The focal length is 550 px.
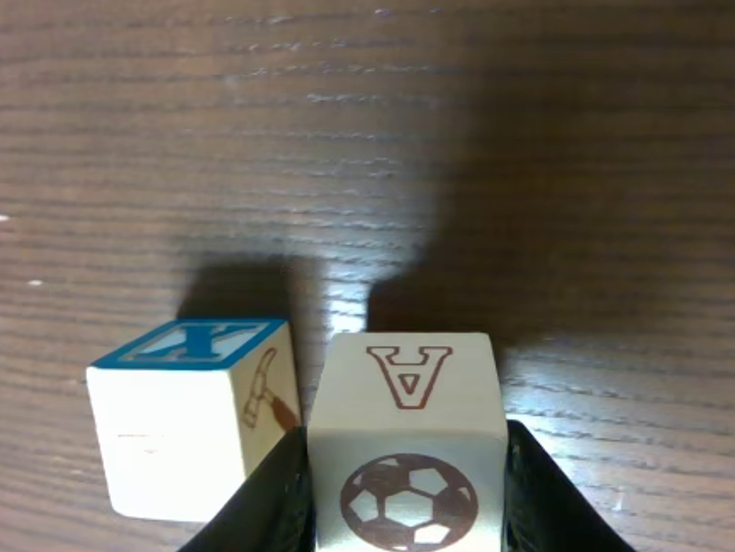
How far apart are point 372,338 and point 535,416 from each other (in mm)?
39

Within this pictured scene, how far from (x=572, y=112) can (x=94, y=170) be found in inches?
4.11

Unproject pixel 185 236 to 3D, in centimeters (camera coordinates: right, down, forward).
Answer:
(-4.1, -0.9, 12.6)

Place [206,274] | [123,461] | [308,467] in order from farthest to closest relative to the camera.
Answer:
[206,274], [123,461], [308,467]

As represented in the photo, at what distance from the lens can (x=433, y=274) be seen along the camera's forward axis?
0.373ft

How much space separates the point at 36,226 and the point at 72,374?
38 mm

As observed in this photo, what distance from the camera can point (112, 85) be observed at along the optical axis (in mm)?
122

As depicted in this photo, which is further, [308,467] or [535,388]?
[535,388]

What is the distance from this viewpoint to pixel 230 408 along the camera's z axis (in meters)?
0.099

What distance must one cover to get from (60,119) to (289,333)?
71mm

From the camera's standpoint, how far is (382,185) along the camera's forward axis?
0.112 meters

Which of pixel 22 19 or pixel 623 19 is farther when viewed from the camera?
pixel 22 19

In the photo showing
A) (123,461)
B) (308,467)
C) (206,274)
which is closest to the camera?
(308,467)

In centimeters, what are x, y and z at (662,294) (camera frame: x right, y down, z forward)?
(5.7, 0.4, 10.3)

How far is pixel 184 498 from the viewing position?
10.5 centimetres

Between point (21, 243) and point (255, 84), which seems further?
point (21, 243)

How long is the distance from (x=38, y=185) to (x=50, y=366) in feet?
0.150

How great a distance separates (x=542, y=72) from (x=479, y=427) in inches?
2.55

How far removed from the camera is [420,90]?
0.348ft

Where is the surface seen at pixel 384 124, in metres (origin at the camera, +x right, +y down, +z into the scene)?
(0.004, -0.030, 0.109)

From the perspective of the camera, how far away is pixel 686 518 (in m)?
0.112

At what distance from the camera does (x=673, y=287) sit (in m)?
0.102

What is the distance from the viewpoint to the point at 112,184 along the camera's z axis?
12.8 centimetres
